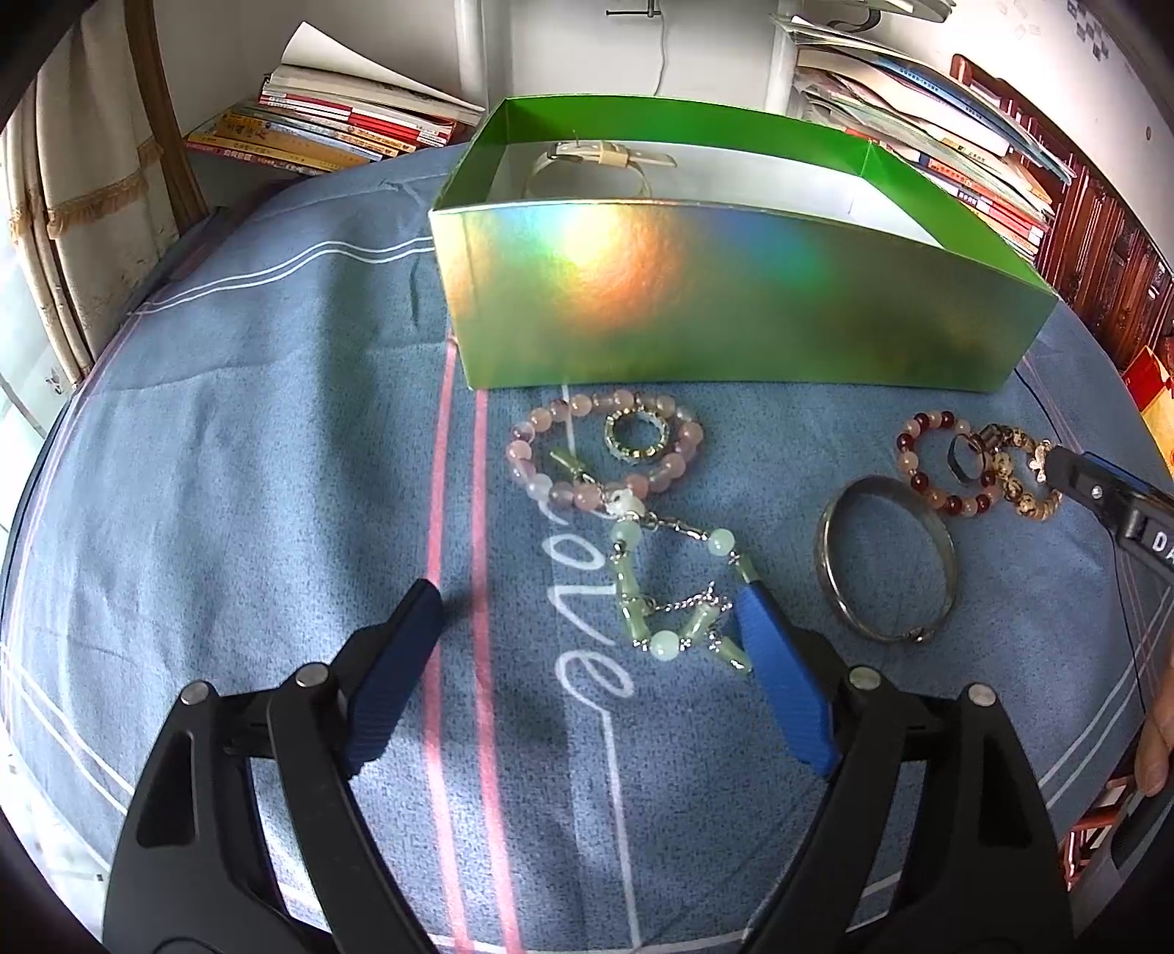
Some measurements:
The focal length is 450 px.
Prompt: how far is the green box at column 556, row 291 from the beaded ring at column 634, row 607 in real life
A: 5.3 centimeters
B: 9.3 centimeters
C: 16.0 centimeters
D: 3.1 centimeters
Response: B: 9.3 centimeters

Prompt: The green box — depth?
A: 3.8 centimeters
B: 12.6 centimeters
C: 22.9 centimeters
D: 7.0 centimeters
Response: B: 12.6 centimeters

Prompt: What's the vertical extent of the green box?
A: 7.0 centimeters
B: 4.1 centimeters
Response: A: 7.0 centimeters

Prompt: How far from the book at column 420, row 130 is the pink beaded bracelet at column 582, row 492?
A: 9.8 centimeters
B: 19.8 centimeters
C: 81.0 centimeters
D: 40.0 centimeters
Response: D: 40.0 centimeters

